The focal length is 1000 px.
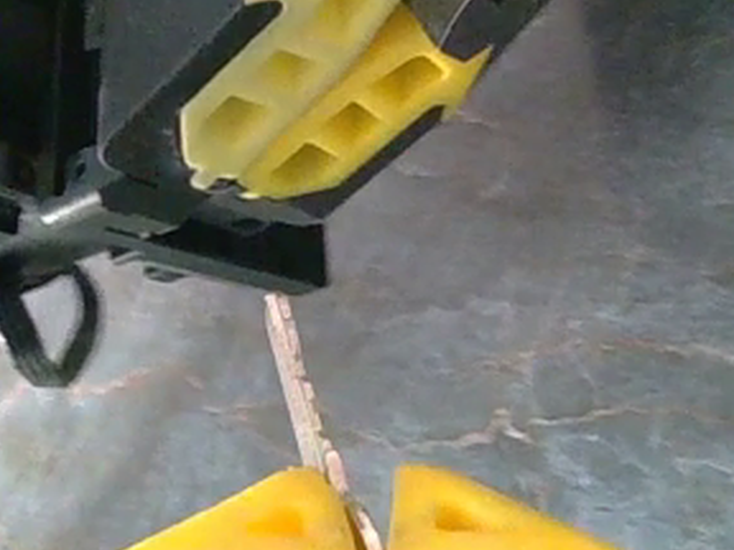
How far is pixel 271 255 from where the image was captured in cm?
20.2

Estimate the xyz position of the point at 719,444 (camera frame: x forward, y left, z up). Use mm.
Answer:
(194, -67, -32)

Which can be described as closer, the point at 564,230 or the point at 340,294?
the point at 564,230

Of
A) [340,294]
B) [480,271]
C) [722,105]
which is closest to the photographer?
[722,105]

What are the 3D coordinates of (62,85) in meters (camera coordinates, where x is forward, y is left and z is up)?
(0.171, 0.053, 0.033)

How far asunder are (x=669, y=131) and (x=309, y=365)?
0.140 metres

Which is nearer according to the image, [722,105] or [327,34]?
[327,34]

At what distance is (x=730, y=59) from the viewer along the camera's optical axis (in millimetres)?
223

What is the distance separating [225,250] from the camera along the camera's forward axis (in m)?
0.192

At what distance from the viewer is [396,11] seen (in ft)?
0.489

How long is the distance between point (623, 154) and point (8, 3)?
0.475ft

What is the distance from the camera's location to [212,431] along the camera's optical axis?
0.355m

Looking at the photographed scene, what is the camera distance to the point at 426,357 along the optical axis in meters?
0.274

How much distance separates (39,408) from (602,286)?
352 mm

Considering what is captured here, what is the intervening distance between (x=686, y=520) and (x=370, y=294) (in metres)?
0.134

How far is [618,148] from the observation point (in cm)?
24.2

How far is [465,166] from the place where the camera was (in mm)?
291
